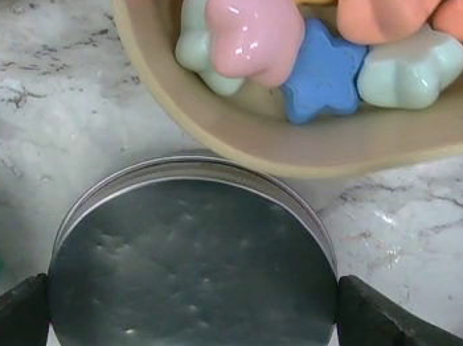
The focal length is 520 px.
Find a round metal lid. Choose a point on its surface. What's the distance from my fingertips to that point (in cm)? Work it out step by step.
Where the fingertips would meet: pixel (199, 291), depth ≈ 14.9 cm
Round metal lid: pixel (189, 285), depth ≈ 13.9 cm
Ahead = object depth - fingertip depth = 13.9 - 14.9 = -1.0 cm
Right of the fingertips ≈ -0.2 cm
Down from the fingertips ≈ -0.3 cm
Distance = sqrt(ahead^2 + right^2 + down^2) = sqrt((-1.0)^2 + (-0.2)^2 + (-0.3)^2) = 1.1 cm
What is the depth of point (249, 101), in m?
0.129
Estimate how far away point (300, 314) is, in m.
0.143
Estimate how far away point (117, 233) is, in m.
0.134
